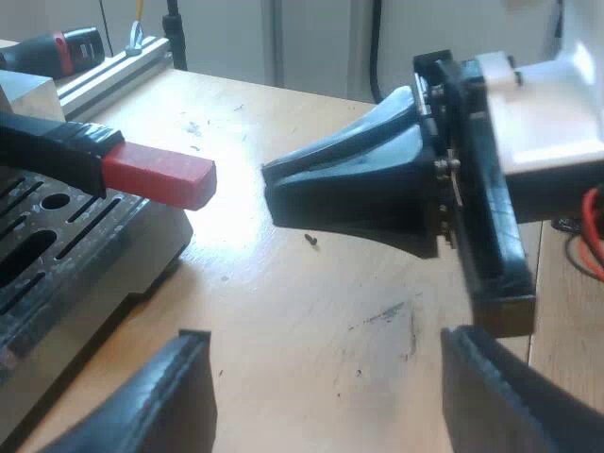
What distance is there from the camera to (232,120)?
61.5 centimetres

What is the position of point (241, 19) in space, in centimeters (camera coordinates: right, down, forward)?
(-15.6, -50.4, 130.8)

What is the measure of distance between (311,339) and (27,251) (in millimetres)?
189

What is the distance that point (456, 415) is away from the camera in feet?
0.358

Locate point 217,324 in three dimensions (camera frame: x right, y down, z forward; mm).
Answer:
(-62, 56, 384)

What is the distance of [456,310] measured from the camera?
0.398 metres

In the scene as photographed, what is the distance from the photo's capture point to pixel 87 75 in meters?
0.642

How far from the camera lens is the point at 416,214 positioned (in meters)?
0.221

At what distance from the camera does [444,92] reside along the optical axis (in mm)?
228

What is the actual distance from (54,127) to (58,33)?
49.1 cm

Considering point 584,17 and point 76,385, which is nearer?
point 584,17

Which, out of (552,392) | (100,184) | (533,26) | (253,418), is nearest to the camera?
(552,392)

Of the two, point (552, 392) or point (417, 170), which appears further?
point (417, 170)

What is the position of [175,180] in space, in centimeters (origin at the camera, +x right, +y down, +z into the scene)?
(-5.8, -2.6, 24.7)

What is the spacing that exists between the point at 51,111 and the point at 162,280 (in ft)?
0.689

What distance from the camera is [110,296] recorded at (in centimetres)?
35.7

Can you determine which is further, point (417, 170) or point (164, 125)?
point (164, 125)

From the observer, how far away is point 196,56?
135.4 centimetres

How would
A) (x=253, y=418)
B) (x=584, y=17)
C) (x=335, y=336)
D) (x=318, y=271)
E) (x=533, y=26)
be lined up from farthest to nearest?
1. (x=533, y=26)
2. (x=318, y=271)
3. (x=335, y=336)
4. (x=253, y=418)
5. (x=584, y=17)

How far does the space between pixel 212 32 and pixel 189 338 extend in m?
1.324

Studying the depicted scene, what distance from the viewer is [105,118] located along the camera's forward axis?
61.0 cm

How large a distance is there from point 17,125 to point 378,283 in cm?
25.4

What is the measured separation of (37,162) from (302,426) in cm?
19.6
